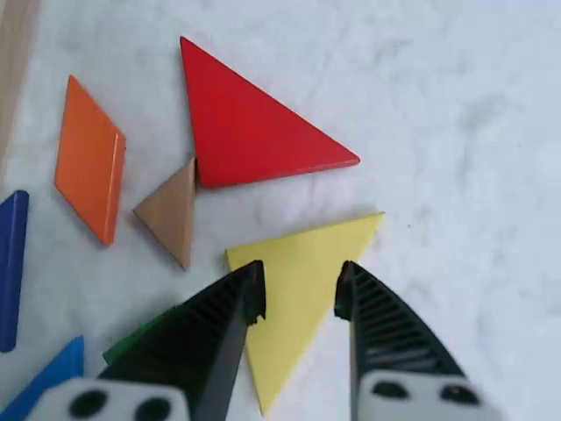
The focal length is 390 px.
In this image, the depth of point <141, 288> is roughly 16 centimetres.
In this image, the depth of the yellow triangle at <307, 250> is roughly 16 centimetres.
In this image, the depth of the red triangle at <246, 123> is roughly 17 centimetres.
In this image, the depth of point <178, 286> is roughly 16 centimetres.
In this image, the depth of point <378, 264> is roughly 16 centimetres.
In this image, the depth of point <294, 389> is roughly 16 centimetres.
